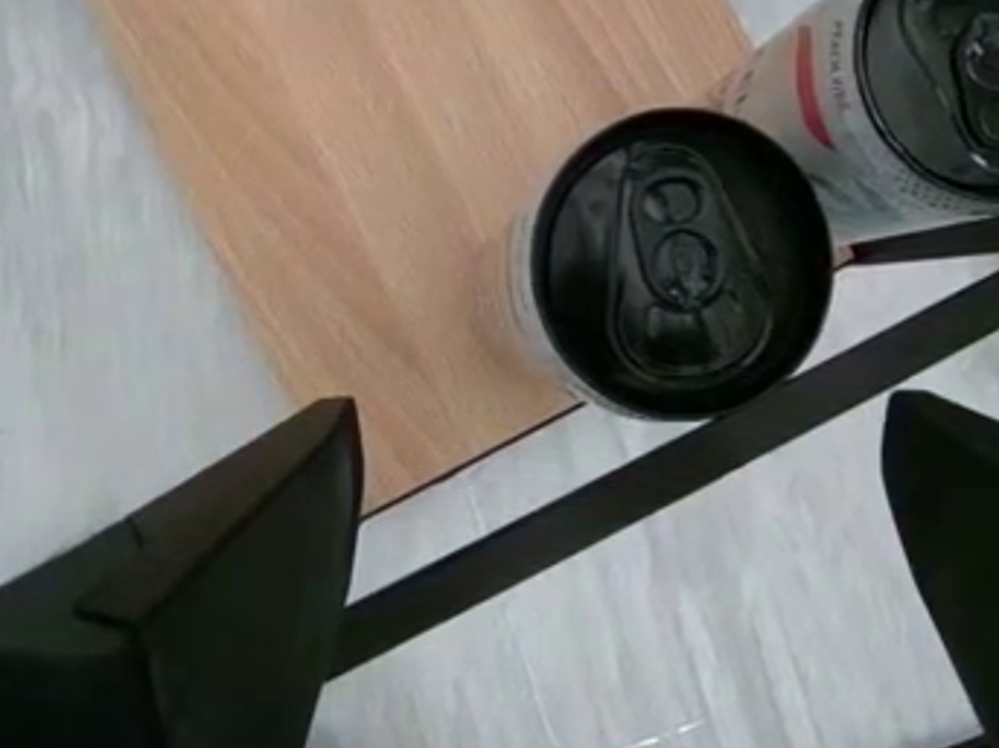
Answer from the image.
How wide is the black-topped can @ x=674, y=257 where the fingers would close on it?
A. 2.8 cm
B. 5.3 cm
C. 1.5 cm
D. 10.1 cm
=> B
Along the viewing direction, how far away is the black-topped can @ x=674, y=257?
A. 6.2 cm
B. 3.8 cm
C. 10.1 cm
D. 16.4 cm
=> D
